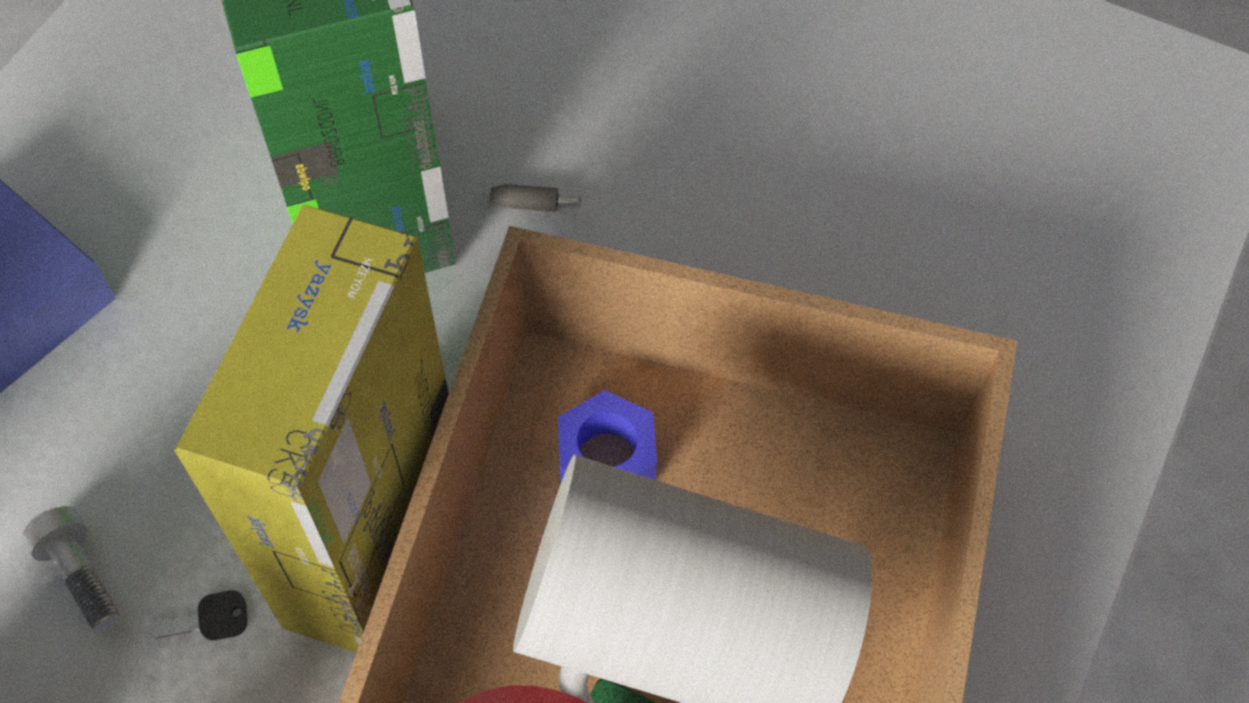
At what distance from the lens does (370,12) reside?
0.511 meters

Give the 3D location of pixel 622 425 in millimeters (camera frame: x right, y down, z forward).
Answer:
(-1, 31, 608)

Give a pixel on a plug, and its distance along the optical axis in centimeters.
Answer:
(532,197), 66.7 centimeters

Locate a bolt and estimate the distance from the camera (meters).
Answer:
(72,564), 0.574 meters

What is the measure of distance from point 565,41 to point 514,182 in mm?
86

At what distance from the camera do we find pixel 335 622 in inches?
21.44

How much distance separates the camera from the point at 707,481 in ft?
1.999

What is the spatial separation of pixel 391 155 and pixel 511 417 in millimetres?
121

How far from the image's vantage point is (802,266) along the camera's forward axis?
26.11 inches

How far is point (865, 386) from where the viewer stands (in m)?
0.607

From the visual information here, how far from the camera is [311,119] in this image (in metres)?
0.545

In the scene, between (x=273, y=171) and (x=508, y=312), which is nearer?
(x=508, y=312)

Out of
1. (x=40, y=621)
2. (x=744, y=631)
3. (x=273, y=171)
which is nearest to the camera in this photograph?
(x=744, y=631)

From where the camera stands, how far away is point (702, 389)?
0.630 metres

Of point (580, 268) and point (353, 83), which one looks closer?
point (353, 83)

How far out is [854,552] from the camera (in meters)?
0.486

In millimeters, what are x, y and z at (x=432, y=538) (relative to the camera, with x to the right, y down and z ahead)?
(-71, 69, 547)

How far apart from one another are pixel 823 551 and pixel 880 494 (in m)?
0.134

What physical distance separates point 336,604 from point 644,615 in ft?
0.410
